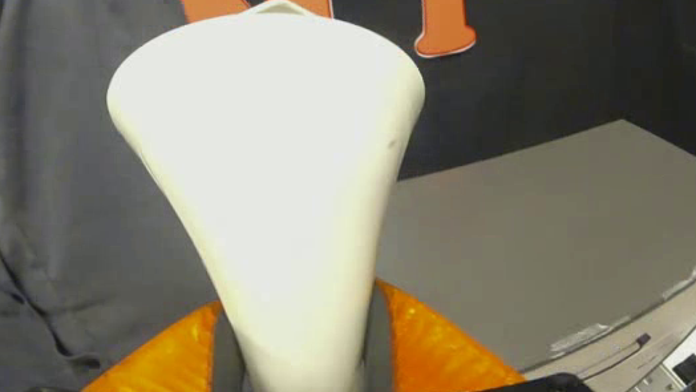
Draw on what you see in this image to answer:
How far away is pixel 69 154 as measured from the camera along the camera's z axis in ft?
0.840

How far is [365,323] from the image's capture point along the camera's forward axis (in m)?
0.136

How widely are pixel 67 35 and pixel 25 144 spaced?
9.5 cm

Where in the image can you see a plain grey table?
[570, 219]

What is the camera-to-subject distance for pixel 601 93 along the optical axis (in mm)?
1130

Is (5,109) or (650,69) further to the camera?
(650,69)

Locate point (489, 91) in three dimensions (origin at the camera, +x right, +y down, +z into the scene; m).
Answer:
(0.381, -0.301, 1.060)

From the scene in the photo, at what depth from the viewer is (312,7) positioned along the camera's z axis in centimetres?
82.9

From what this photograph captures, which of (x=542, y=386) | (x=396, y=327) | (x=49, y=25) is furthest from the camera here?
(x=49, y=25)

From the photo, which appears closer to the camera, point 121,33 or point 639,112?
point 121,33

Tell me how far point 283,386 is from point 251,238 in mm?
60

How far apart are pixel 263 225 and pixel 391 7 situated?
91.8cm

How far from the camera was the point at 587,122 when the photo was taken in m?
1.180

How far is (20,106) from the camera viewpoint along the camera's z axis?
0.230m

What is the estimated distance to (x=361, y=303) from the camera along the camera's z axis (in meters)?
0.132

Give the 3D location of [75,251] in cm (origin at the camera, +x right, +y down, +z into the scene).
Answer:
(-19.8, 5.9, 27.1)

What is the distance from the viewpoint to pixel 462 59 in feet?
3.271

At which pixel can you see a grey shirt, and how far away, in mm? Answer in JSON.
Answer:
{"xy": [24, 152], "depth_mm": 240}

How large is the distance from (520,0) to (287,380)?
3.711 feet
